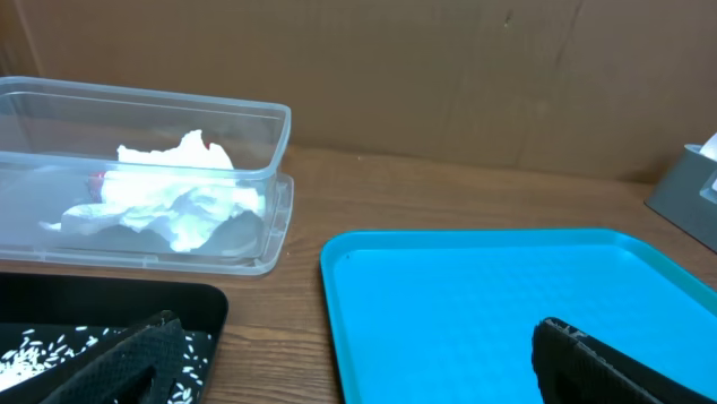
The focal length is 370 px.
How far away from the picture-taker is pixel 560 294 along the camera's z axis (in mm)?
373

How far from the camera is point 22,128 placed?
41.4cm

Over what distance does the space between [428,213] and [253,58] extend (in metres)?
0.339

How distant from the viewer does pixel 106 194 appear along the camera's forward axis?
30.0cm

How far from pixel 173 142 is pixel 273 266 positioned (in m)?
0.221

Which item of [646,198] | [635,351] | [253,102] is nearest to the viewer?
[635,351]

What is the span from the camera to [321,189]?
50.0cm

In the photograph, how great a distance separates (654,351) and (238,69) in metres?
0.599

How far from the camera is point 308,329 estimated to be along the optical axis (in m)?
0.300

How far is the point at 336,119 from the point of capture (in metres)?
0.594

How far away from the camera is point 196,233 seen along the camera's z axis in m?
0.331

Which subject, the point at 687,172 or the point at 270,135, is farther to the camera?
the point at 687,172

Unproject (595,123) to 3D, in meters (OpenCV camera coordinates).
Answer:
(0.399, -0.131, 0.610)

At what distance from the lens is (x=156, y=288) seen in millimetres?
261

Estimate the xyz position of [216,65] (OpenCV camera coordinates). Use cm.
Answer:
(-21.1, -20.3, 54.5)

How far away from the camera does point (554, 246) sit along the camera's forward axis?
448mm

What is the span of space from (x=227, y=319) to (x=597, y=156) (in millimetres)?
658

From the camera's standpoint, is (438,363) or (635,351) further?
(635,351)

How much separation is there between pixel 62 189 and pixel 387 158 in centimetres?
43.3

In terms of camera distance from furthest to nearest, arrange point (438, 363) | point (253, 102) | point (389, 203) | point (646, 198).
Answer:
point (646, 198)
point (389, 203)
point (253, 102)
point (438, 363)

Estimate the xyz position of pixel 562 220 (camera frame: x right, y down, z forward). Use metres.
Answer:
(0.290, 0.026, 0.516)

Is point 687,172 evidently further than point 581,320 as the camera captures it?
Yes

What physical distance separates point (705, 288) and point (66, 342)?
0.592 m
